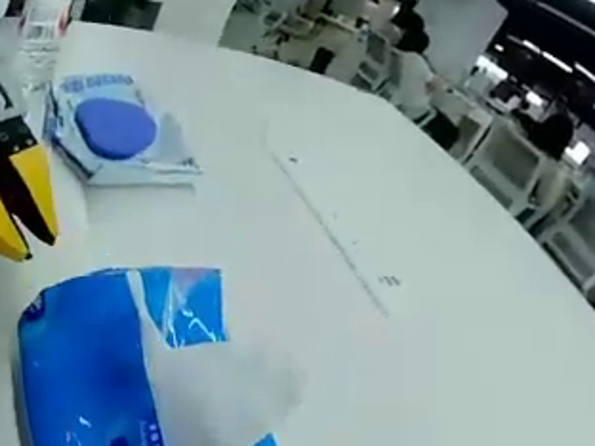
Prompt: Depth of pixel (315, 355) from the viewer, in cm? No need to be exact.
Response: It's 26 centimetres away.

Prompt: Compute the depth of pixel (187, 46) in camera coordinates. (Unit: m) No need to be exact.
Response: 0.76 metres or so.

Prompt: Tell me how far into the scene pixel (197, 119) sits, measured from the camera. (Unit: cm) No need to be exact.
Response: That's 48 centimetres.

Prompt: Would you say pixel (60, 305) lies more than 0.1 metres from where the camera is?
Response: Yes

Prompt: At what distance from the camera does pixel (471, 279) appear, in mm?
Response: The depth is 471 millimetres.

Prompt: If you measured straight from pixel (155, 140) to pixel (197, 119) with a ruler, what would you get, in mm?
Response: About 124 millimetres.

